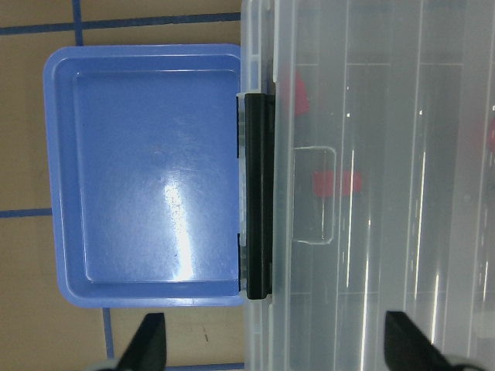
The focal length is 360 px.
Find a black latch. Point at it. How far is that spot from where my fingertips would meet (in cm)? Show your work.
Where the fingertips would meet: pixel (277, 315), depth ~ 16.0 cm
Black latch: pixel (258, 104), depth ~ 30.0 cm
Forward = object depth - fingertip depth = 30.0 - 16.0 = 14.0 cm
Right of the fingertips ~ -0.5 cm
Down from the fingertips ~ -12.6 cm
Straight-line distance = sqrt(forward**2 + right**2 + down**2) = sqrt(14.0**2 + (-0.5)**2 + (-12.6)**2) = 18.8 cm
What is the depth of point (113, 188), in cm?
47.9
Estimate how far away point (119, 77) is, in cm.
46.5
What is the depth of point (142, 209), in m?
0.482
